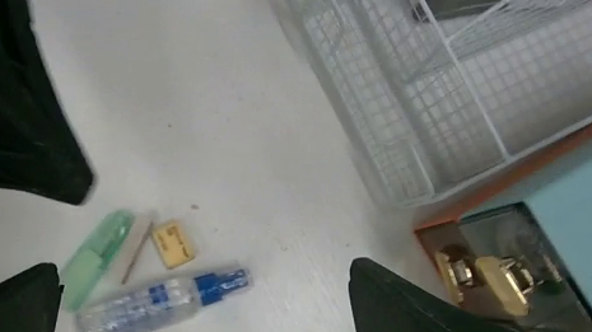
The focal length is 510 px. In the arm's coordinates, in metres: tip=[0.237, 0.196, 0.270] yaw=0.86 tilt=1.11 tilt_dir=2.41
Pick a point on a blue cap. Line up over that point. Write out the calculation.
Blue cap: at (217, 285)
Spot straight below the gripper: (205, 304)
Offset right in the image ≈ 0.008 m
Offset up in the image ≈ 0.014 m
Image right, in the arm's axes = (cos(yaw), sin(yaw)) = (cos(0.86), sin(0.86)) = (0.652, 0.758)
Image up, in the arm's axes = (-sin(yaw), cos(yaw)) = (-0.758, 0.652)
Move = offset right · image right + offset up · image up = 0.008 · (0.652, 0.758) + 0.014 · (-0.758, 0.652) = (-0.005, 0.015) m
Target = tip + move = (0.237, 0.196) + (-0.005, 0.015) = (0.232, 0.211) m
Length of the move = √((-0.005)² + 0.015²) = 0.016 m
Lined up before moving (within 0.02 m)? 0.016 < 0.02, so yes
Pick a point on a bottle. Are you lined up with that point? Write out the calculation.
Bottle: at (124, 317)
Spot straight below the gripper: (205, 304)
Offset right in the image ≈ -0.060 m
Offset up in the image ≈ -0.009 m
Image right, in the arm's axes = (cos(yaw), sin(yaw)) = (cos(0.86), sin(0.86)) = (0.652, 0.758)
Image up, in the arm's axes = (-sin(yaw), cos(yaw)) = (-0.758, 0.652)
Move = offset right · image right + offset up · image up = -0.060 · (0.652, 0.758) + (-0.009) · (-0.758, 0.652) = (-0.032, -0.051) m
Target = tip + move = (0.237, 0.196) + (-0.032, -0.051) = (0.205, 0.145) m
Length of the move = √((-0.032)² + (-0.051)²) = 0.060 m
Lined up (within 0.02 m)? 0.060 ≥ 0.02, so no
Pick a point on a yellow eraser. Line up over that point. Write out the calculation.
Yellow eraser: at (175, 248)
Spot straight below the gripper: (205, 304)
Offset right in the image ≈ -0.023 m
Offset up in the image ≈ 0.042 m
Image right, in the arm's axes = (cos(yaw), sin(yaw)) = (cos(0.86), sin(0.86)) = (0.652, 0.758)
Image up, in the arm's axes = (-sin(yaw), cos(yaw)) = (-0.758, 0.652)
Move = offset right · image right + offset up · image up = -0.023 · (0.652, 0.758) + 0.042 · (-0.758, 0.652) = (-0.047, 0.010) m
Target = tip + move = (0.237, 0.196) + (-0.047, 0.010) = (0.190, 0.206) m
Length of the move = √((-0.047)² + 0.010²) = 0.048 m
Lined up before moving (within 0.02 m)? 0.048 ≥ 0.02, so no
